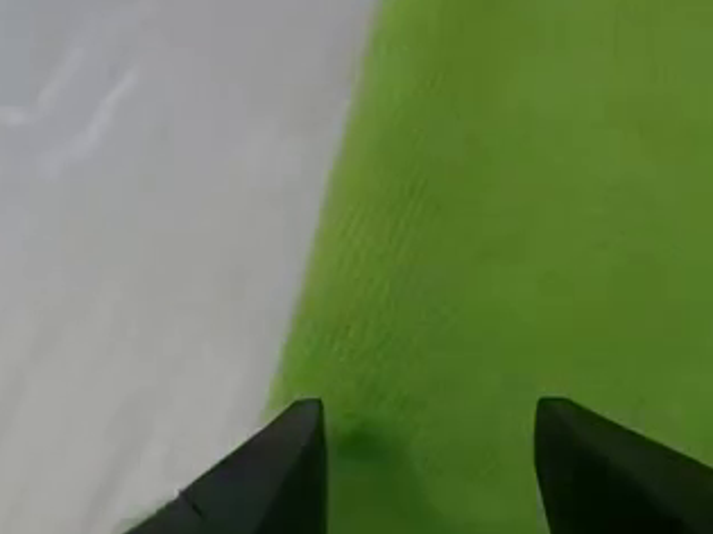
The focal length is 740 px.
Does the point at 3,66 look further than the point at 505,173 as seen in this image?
Yes

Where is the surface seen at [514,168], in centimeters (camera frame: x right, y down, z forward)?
(3.1, -1.9, 14.5)

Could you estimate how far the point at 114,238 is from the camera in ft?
0.531

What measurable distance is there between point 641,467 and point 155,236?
115 mm

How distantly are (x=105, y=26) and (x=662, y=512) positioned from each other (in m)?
0.170

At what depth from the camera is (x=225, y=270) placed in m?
0.155

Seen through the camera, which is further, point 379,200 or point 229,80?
point 229,80

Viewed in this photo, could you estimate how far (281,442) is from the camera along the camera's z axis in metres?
0.087

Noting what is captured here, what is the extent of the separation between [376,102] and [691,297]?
2.82 inches

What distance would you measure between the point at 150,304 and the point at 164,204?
0.023m

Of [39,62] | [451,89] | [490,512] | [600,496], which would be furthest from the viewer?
[39,62]

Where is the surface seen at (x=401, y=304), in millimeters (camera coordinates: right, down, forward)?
(8, 7, 135)

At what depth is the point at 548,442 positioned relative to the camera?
0.099m

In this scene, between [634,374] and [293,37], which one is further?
[293,37]

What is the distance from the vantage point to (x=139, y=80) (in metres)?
0.177

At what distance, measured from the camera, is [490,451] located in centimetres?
12.7

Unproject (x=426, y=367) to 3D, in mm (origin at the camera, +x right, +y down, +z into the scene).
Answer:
(13, 18, 132)

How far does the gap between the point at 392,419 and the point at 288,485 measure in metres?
0.054

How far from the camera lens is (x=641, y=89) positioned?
15.1 cm

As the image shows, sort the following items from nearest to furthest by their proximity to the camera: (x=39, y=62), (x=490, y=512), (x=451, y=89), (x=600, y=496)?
(x=600, y=496) < (x=490, y=512) < (x=451, y=89) < (x=39, y=62)

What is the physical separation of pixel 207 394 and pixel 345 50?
0.278 ft

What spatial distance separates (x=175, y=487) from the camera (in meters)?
0.139

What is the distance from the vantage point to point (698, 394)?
13.0 cm
